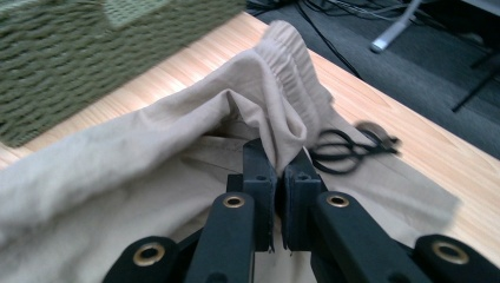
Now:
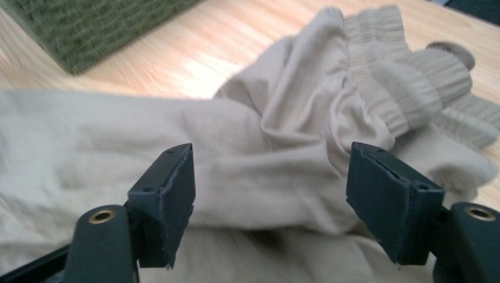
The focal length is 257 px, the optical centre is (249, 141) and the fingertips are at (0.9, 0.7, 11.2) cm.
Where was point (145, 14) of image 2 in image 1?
[95, 84]
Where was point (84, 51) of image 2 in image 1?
[25, 124]
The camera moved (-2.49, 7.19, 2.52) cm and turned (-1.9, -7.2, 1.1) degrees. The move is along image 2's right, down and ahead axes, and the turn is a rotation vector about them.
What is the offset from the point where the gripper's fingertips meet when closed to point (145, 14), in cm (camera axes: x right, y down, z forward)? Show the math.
In image 1: (95, 84)
Lens distortion: small
Corrected for the turn = (95, 84) rotated by (1.9, 7.2, -1.1) degrees = (134, 81)
Disparity in y = 81 - 14 = 67 px
Pixels from centre = 81 - 141 = -60 px
Depth = (focal length · move down - pixels from centre · move ahead) / disparity = (257 · 7.19 - (-60) · 2.52) / 67 = (1847.83 - (-151.2)) / 67 = 1999.03 / 67 = 29.8 cm
Right of the camera ≈ -12.2 cm
Down from the camera ≈ -14.9 cm
Offset = (right, down, depth) - fingertips = (-12.2, -14.9, 29.8) - (0.9, 0.7, 11.2) = (-13.1, -15.6, 18.6) cm
Between the fingers? no
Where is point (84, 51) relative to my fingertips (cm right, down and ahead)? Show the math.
In image 1: (25, 124)
Lens distortion: small
Corrected for the turn = (25, 124) rotated by (1.9, 7.2, -1.1) degrees = (76, 121)
Disparity in y = 121 - 51 = 70 px
Pixels from centre = 121 - 141 = -20 px
Depth = (focal length · move down - pixels from centre · move ahead) / disparity = (257 · 7.19 - (-20) · 2.52) / 70 = (1847.83 - (-50.4)) / 70 = 1898.23 / 70 = 27.1 cm
Right of the camera ≈ -17.6 cm
Down from the camera ≈ -9.6 cm
Offset = (right, down, depth) - fingertips = (-17.6, -9.6, 27.1) - (0.9, 0.7, 11.2) = (-18.5, -10.3, 15.9) cm
Between the fingers? no
